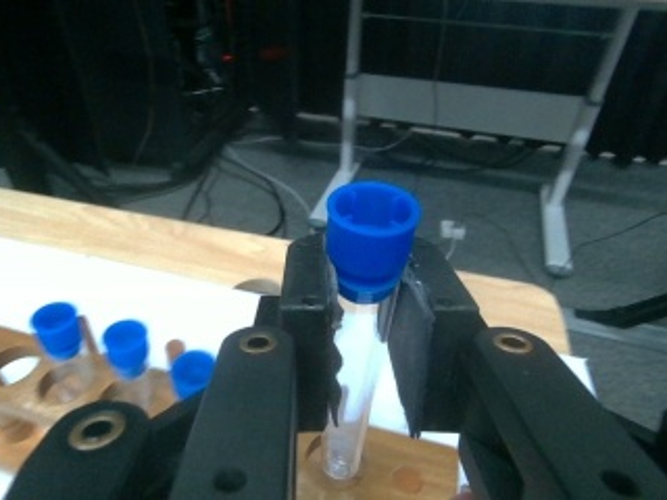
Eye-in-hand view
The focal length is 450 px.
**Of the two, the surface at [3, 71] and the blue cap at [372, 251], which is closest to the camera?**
the blue cap at [372, 251]

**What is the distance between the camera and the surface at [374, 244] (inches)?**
approx. 2.6 in

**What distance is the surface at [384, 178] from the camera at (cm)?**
approx. 178.2 cm

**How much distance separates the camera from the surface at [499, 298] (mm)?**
approx. 395 mm

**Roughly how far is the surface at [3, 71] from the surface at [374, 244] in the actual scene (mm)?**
approx. 1693 mm

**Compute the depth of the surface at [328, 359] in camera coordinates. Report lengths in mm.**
approx. 76 mm

